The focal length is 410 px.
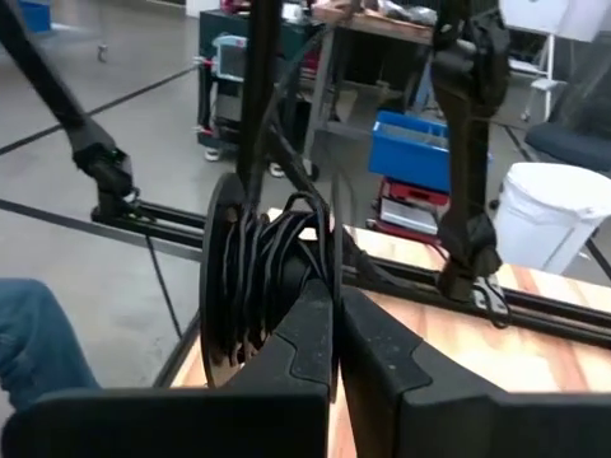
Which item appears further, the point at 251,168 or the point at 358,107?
the point at 358,107

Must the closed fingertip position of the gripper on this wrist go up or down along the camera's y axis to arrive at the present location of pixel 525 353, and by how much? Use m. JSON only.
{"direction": "down", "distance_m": 0.168}

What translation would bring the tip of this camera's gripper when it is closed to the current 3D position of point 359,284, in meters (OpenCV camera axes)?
(0.081, 0.073, 0.577)

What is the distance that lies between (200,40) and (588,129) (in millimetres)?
2431

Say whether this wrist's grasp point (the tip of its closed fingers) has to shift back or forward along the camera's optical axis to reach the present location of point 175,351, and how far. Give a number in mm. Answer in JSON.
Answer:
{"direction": "forward", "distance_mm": 416}

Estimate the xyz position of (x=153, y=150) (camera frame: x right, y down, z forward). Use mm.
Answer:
(-997, -512, 2669)

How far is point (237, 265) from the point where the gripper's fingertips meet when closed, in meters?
0.029

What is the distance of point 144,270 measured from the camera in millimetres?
1740

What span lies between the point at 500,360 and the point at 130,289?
56.38 inches

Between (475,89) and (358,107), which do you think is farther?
(358,107)

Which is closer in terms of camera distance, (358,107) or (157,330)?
(157,330)

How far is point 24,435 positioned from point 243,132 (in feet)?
1.875

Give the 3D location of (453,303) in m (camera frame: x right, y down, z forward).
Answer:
(0.240, 0.121, 0.671)

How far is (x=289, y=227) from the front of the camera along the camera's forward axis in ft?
0.402

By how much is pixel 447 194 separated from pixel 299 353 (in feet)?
7.166

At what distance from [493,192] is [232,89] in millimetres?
1916

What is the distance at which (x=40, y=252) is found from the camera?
5.660ft

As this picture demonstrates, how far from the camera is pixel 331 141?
10.474 ft

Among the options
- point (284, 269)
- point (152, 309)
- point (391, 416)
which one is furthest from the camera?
point (152, 309)

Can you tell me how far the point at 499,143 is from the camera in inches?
148.97

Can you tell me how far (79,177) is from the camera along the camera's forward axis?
7.441ft

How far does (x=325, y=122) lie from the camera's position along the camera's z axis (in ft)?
8.470

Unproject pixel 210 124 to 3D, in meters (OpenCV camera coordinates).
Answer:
(-0.614, -0.677, 2.644)

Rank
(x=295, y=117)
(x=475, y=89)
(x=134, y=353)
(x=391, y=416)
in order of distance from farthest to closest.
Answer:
(x=295, y=117) → (x=134, y=353) → (x=475, y=89) → (x=391, y=416)

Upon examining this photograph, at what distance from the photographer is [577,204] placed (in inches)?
62.57

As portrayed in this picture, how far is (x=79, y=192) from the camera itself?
214.8 cm

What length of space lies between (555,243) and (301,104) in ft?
5.463
